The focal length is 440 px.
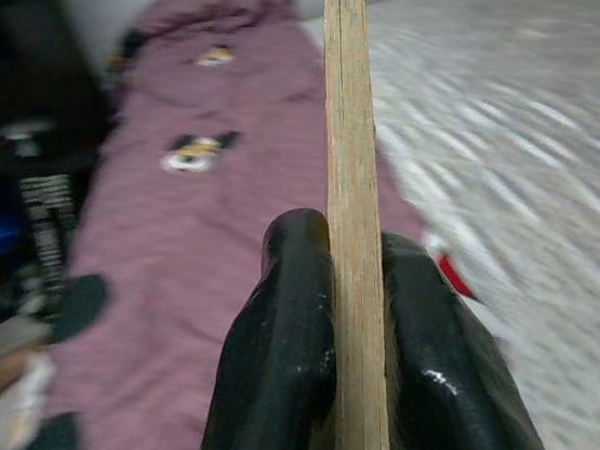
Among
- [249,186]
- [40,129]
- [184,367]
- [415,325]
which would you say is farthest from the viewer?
[40,129]

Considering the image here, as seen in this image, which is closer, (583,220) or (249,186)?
(583,220)

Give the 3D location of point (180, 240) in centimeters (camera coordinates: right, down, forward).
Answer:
(-14.4, 1.8, 53.0)

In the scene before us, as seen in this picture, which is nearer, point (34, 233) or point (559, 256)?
point (559, 256)

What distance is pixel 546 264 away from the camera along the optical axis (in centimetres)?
41.6

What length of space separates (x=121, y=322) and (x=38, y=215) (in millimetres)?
693

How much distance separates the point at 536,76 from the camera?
2.341ft

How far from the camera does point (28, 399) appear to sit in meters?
0.421

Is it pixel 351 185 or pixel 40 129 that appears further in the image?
pixel 40 129

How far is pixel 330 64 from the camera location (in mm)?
99

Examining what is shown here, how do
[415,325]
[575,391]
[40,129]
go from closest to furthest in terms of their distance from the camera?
[415,325], [575,391], [40,129]

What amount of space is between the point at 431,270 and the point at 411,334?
0.059ft

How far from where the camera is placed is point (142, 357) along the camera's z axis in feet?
1.309

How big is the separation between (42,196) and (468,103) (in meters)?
0.895

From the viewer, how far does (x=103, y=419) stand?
36.1cm

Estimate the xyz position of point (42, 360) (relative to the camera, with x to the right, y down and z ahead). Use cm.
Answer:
(-25.5, 13.4, 44.6)

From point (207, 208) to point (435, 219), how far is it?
285 millimetres

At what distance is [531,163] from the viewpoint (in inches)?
21.18

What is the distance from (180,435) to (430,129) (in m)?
0.523

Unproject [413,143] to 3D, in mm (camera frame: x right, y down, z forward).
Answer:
(164, -119, 634)

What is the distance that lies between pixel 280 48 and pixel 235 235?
25.74 inches

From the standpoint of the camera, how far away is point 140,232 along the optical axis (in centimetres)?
56.5

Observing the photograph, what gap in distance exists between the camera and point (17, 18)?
886 millimetres
